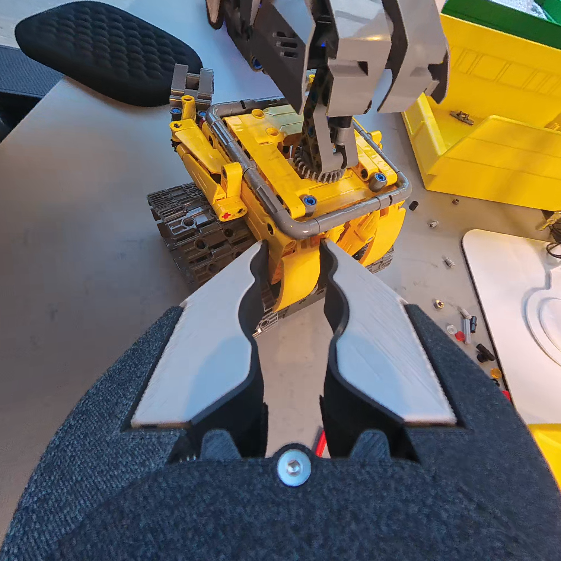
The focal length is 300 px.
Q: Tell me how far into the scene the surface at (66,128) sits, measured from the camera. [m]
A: 0.288
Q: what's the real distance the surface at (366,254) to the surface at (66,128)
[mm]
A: 299
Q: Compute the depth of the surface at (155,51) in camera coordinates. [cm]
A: 34.1
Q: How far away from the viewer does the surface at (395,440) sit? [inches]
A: 2.5
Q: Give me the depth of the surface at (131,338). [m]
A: 0.210
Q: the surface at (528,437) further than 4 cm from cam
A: yes
